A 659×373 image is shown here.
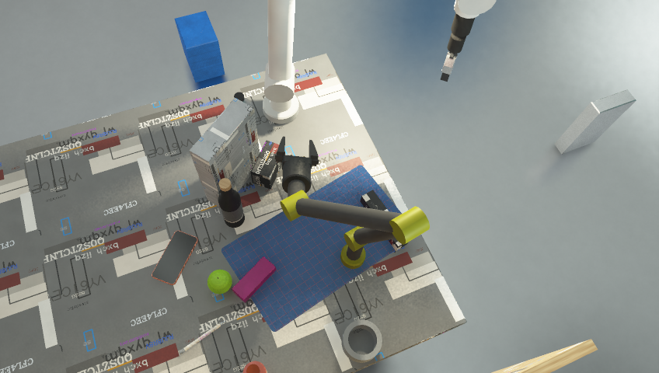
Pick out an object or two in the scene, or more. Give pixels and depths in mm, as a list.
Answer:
- box (266, 165): 1496 mm
- pen (200, 337): 1329 mm
- bottle (230, 204): 1351 mm
- phone (175, 257): 1424 mm

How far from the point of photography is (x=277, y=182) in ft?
5.11

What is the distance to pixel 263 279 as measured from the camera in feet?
4.55

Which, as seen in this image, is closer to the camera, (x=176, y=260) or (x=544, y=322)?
(x=176, y=260)

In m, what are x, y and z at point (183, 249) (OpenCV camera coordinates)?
(-0.418, 0.181, 1.435)

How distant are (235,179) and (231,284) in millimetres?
300

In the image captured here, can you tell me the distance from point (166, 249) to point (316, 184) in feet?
1.58

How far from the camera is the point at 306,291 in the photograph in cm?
141.0

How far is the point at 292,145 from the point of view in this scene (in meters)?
1.62

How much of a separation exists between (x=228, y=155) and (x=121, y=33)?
169.2 centimetres

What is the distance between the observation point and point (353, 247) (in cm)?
129.7

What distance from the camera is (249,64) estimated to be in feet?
8.49

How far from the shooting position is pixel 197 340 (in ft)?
4.35

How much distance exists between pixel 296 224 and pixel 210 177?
30.6cm

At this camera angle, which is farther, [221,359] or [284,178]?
[221,359]

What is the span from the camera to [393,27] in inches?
108.64

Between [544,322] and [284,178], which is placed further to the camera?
[544,322]

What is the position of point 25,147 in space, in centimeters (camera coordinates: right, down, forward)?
(-94.6, -12.2, 156.2)
